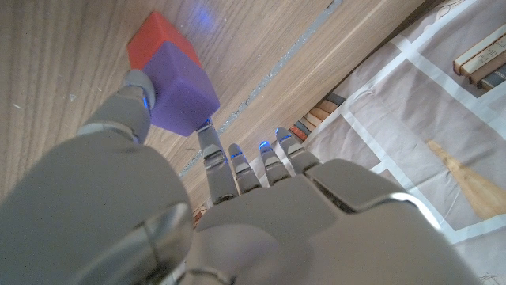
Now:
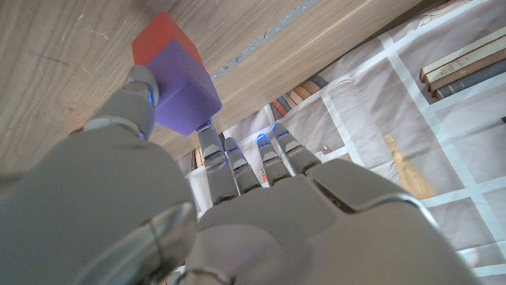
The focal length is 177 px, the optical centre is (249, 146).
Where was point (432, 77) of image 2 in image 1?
[471, 67]
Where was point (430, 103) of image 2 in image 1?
[477, 96]
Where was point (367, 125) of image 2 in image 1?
[402, 134]
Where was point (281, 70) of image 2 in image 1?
[293, 98]
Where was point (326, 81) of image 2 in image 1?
[342, 98]
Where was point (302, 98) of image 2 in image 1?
[320, 119]
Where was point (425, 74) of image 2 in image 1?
[461, 66]
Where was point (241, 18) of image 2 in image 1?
[243, 67]
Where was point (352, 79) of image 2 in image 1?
[372, 89]
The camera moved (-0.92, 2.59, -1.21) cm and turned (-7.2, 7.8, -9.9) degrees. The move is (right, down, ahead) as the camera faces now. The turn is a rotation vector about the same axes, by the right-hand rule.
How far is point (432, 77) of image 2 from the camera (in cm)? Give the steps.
Same point in image 1: (471, 67)
Lens distortion: small, but non-square pixels can throw off triangulation
Estimated depth ≈ 36.5 cm
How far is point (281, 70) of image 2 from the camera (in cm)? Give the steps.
Same point in image 1: (293, 98)
Lens distortion: small, but non-square pixels can throw off triangulation
Estimated depth ≈ 40.0 cm
